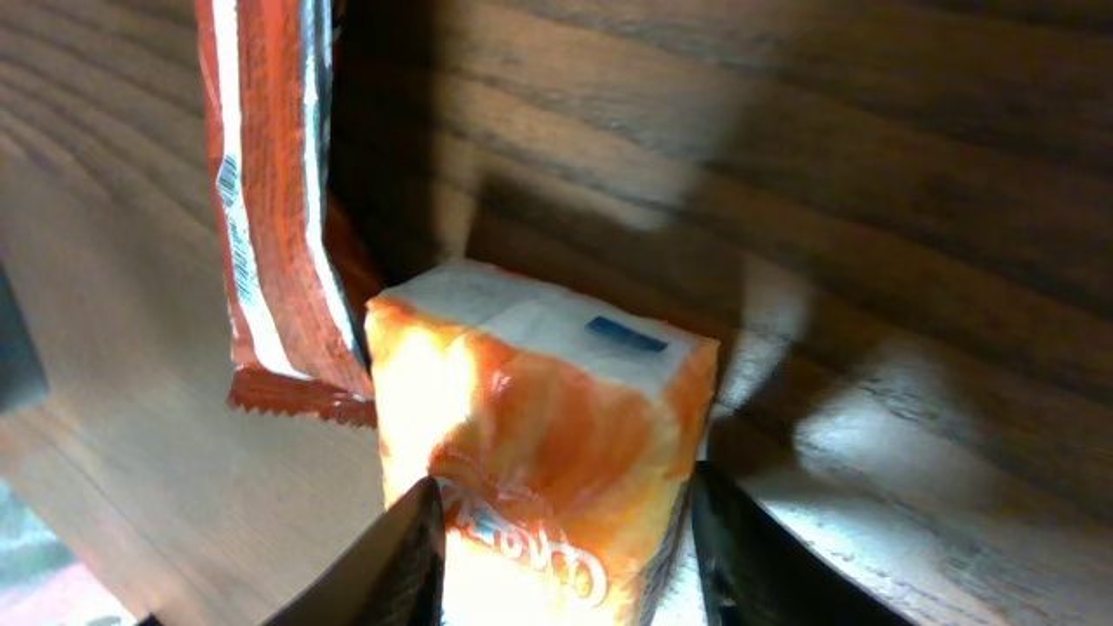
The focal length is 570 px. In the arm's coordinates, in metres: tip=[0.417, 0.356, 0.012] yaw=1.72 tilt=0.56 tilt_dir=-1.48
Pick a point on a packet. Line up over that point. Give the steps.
Packet: pixel (543, 390)
Where the gripper would land: (550, 517)
Gap right in the image ≈ 0.002 m
Gap up in the image ≈ 0.029 m
Image right, in the arm's axes = (cos(yaw), sin(yaw)) = (cos(1.72), sin(1.72)) = (-0.149, 0.989)
Image up, in the arm's axes = (-sin(yaw), cos(yaw)) = (-0.989, -0.149)
Move = gap right · image right + gap up · image up = 0.002 · (-0.149, 0.989) + 0.029 · (-0.989, -0.149) = (-0.029, -0.002) m
Goal = tip + move = (0.417, 0.356) + (-0.029, -0.002) = (0.388, 0.354) m
Distance to move = √((-0.029)² + (-0.002)²) = 0.029 m
Lined up before the move (within 0.02 m)? 0.029 ≥ 0.02, so no
